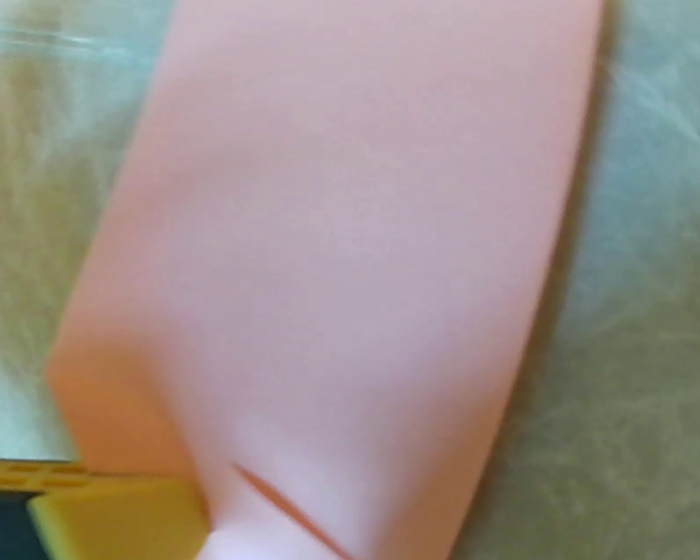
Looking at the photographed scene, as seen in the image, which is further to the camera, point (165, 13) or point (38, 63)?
point (38, 63)

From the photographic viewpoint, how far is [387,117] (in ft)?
0.296

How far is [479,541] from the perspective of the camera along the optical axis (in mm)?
82

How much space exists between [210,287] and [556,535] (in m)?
0.079

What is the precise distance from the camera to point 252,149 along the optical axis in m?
0.109

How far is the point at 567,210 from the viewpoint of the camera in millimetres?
74

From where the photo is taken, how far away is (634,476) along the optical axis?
68 mm

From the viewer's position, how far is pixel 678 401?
6.5cm

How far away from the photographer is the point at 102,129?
0.471 ft

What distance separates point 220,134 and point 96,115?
2.20 inches

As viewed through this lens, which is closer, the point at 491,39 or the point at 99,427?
the point at 491,39

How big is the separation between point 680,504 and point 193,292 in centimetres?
9.8

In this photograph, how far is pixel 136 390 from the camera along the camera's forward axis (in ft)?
0.444

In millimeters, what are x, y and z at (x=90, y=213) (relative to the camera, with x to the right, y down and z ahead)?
(-69, -19, 149)

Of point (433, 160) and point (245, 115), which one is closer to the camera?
point (433, 160)

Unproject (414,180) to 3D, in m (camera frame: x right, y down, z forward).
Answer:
(0.010, -0.015, 0.088)

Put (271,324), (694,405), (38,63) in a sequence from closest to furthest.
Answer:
(694,405), (271,324), (38,63)

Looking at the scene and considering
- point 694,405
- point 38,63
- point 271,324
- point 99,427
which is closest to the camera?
point 694,405

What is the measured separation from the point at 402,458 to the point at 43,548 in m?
0.064

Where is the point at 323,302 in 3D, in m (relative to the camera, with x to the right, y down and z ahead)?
(-0.004, 0.004, 0.099)

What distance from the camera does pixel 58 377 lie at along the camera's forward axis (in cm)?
16.3

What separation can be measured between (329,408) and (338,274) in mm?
23
